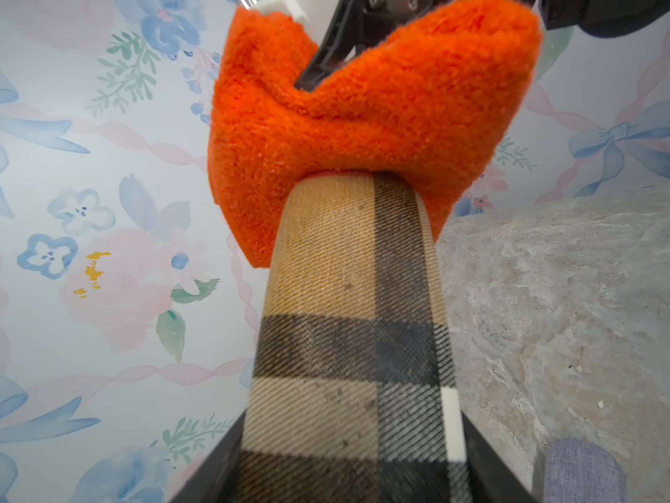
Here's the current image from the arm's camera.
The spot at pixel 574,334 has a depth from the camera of 361 millimetres.
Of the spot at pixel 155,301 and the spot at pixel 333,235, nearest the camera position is the spot at pixel 333,235.
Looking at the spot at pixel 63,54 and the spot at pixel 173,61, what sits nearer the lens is the spot at pixel 63,54.
